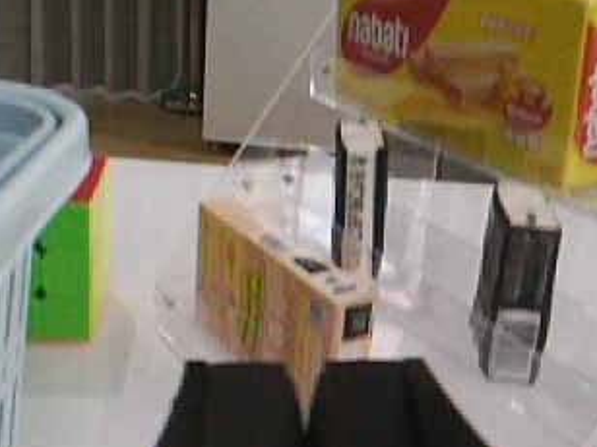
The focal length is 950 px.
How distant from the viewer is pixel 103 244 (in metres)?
0.62

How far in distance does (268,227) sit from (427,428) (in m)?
0.45

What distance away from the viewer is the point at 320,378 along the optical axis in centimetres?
11.4

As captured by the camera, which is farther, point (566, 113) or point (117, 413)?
point (117, 413)

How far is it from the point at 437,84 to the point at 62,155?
241 mm

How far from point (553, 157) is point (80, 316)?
0.975 ft

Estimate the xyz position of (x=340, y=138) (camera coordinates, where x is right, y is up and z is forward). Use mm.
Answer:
(23, 46, 514)

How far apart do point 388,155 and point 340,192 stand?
0.06 metres

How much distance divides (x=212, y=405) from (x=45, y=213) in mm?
230

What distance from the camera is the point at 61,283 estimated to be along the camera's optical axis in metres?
0.57

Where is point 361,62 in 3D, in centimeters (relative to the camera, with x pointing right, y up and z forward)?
(3.8, 9.6, 56.8)

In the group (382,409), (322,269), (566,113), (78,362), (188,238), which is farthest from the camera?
(188,238)

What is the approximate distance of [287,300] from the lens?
504 mm

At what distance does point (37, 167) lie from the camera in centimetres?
31.5

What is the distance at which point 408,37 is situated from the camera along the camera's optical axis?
20.77 inches

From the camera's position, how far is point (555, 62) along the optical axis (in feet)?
1.46

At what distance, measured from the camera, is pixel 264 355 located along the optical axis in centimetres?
53.4

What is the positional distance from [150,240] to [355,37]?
262 mm

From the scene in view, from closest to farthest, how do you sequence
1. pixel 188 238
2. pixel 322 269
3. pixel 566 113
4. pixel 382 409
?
pixel 382 409 → pixel 566 113 → pixel 322 269 → pixel 188 238

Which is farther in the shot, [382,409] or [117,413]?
[117,413]

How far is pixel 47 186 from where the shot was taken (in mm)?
320

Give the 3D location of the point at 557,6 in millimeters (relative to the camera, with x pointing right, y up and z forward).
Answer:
(119, 100, 437)

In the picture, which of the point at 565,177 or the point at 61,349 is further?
the point at 61,349
